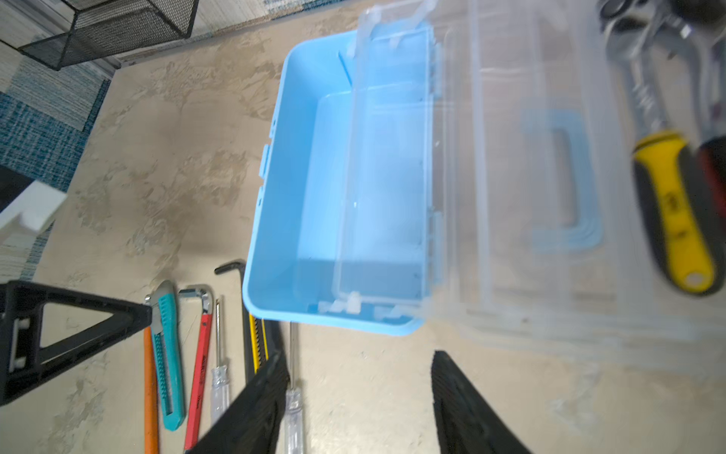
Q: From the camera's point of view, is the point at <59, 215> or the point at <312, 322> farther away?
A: The point at <59, 215>.
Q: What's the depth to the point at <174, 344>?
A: 12.2 in.
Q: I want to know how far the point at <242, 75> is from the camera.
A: 16.4 in.
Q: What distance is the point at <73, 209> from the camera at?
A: 18.4 in.
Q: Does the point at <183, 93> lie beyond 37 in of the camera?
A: Nope.
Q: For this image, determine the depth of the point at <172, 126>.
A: 17.3 in.
